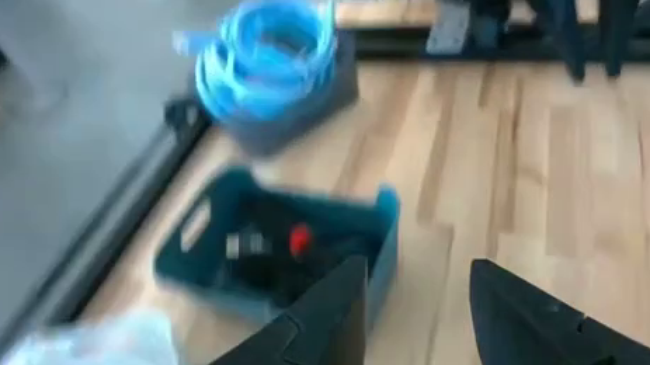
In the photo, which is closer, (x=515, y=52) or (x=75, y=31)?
(x=515, y=52)

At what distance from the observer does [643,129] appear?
1.545 ft

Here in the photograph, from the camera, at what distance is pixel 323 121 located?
611 mm

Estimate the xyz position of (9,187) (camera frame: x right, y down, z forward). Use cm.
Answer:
(-138.6, 2.5, 216.8)

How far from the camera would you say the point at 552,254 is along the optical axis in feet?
1.321

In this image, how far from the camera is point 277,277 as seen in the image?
1.462 feet

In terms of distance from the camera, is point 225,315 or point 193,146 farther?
point 193,146

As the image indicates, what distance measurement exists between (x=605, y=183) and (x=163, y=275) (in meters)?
0.440

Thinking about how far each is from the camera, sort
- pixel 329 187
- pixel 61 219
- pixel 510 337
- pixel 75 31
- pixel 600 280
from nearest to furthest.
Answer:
pixel 510 337 → pixel 600 280 → pixel 329 187 → pixel 61 219 → pixel 75 31

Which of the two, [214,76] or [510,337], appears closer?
[510,337]

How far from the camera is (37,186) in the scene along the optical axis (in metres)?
2.124

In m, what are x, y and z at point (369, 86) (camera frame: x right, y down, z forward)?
(0.064, -0.134, 0.639)

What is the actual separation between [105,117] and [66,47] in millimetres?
922

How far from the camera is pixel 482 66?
2.007ft

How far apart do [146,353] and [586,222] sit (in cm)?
41.0

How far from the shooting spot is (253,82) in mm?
563

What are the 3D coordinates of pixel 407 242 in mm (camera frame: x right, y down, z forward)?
(85, 61, 454)

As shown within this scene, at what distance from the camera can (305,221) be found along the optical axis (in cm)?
49.2

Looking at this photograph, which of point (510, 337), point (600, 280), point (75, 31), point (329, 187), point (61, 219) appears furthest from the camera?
point (75, 31)

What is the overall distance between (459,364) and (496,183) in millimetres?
202

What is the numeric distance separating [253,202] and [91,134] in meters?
2.082

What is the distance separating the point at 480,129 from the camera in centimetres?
53.3

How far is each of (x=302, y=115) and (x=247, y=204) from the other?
145mm
